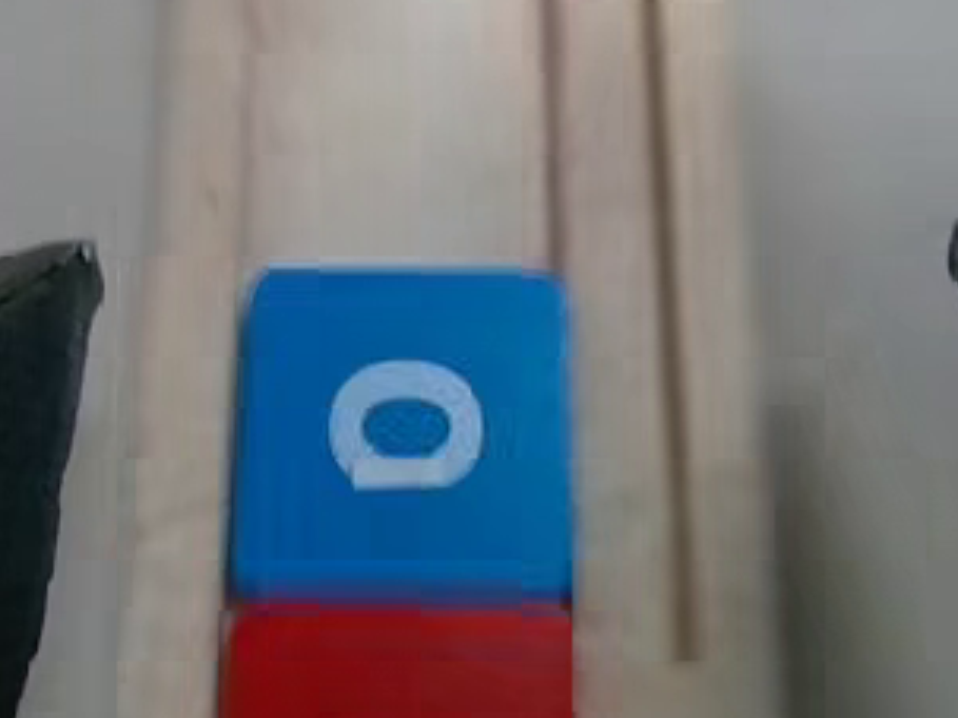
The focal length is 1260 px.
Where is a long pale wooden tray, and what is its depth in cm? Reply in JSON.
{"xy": [453, 49], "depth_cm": 14.4}
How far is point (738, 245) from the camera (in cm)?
13.5
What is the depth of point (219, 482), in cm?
12.4
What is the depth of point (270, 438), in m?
0.117
